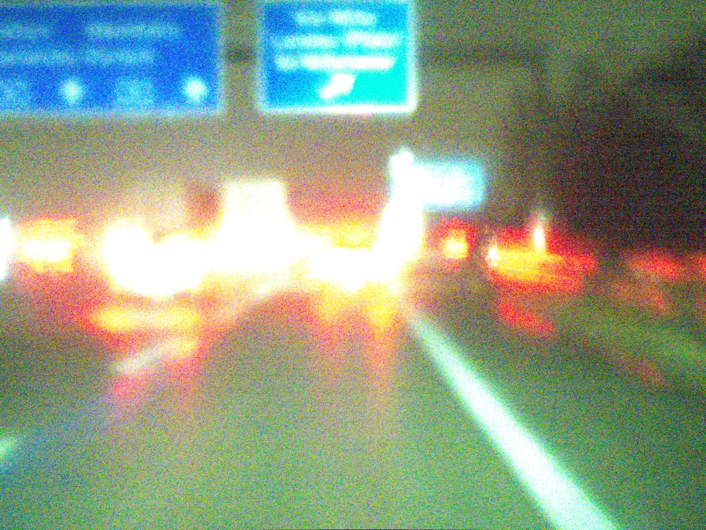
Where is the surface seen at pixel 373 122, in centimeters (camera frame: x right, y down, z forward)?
(64, -430, 4600)

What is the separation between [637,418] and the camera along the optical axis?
1296 centimetres

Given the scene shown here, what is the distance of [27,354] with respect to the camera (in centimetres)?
4611

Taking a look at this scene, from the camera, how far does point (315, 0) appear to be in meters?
45.9

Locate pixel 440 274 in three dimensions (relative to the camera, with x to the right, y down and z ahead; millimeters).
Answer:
(2674, 269, 46245)

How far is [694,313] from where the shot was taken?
21.0 metres

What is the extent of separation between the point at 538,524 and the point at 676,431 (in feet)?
14.5

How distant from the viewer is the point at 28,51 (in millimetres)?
46023

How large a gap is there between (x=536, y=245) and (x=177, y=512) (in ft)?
125

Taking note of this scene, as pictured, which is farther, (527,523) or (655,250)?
(655,250)

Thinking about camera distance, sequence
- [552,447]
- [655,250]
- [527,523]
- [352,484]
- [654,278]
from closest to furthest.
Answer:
1. [527,523]
2. [352,484]
3. [552,447]
4. [654,278]
5. [655,250]

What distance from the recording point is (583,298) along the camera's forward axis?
29.6 m

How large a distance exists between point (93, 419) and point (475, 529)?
3954 centimetres

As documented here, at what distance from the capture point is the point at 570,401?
14.2m

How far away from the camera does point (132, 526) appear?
8.03m

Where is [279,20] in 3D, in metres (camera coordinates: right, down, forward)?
(-2.24, -7.36, 45.94)

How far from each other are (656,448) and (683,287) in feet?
33.4

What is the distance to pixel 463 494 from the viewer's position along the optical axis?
9.12 metres

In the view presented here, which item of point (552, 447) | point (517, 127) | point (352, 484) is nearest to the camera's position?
point (352, 484)

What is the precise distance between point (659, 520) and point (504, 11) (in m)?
38.9

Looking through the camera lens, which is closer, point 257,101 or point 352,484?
point 352,484

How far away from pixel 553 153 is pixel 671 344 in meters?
26.5
